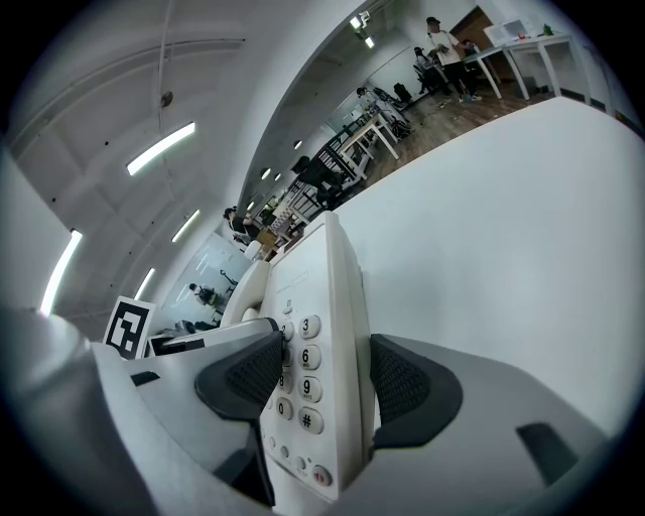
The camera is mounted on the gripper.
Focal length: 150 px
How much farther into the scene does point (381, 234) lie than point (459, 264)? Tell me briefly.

0.09m.

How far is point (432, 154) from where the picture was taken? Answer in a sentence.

It's 0.17m away.

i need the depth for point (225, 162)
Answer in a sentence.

I'd say 3.29m.

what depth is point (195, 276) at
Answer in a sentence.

That's 4.14m.

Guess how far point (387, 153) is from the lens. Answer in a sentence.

That's 2.65m.

